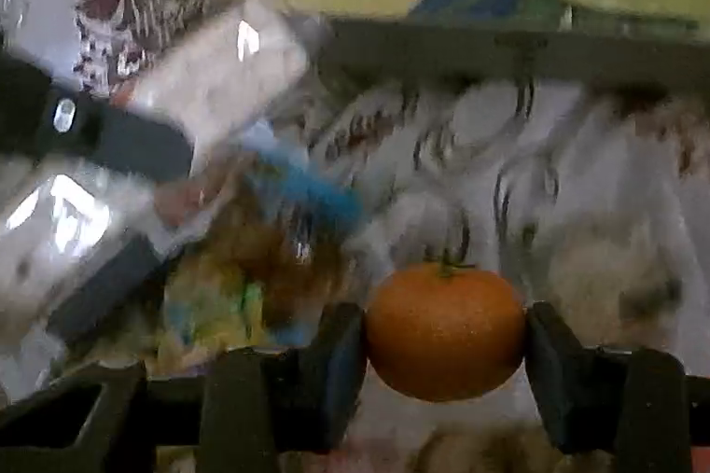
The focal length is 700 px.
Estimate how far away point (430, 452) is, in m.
0.231
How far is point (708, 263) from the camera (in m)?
0.259
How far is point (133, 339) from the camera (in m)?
0.288
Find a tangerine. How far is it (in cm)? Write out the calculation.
Pixel: (445, 331)
Edges: (445, 263), (445, 402)
Apparent size = 402 - 263 = 139 px
Actual size ≈ 2.9 cm
Distance = focal length * actual size / apparent size = 700 * 2.9 / 139 = 14.6 cm
